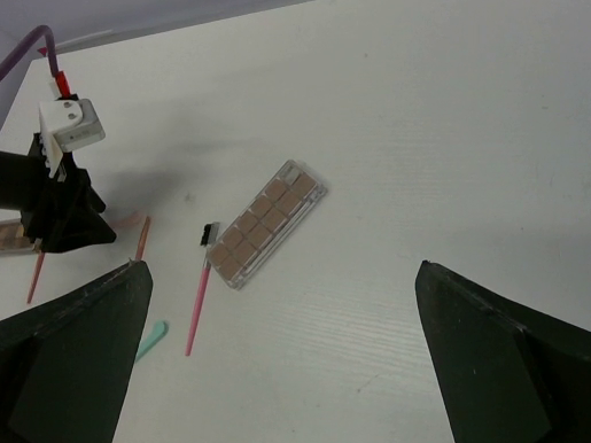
### Please verify whether the lens is less than 800 mm from the mint-green applicator at (153, 337).
yes

### From the viewpoint of this shot, is the point at (187, 116) under 300 mm away?
no

### Say the depth of the point at (410, 227).
374 mm

### quick q: the point at (479, 360) under 51 mm from the cam?
no

### whats closer to the camera the point at (586, 181) or the point at (6, 373)
the point at (6, 373)

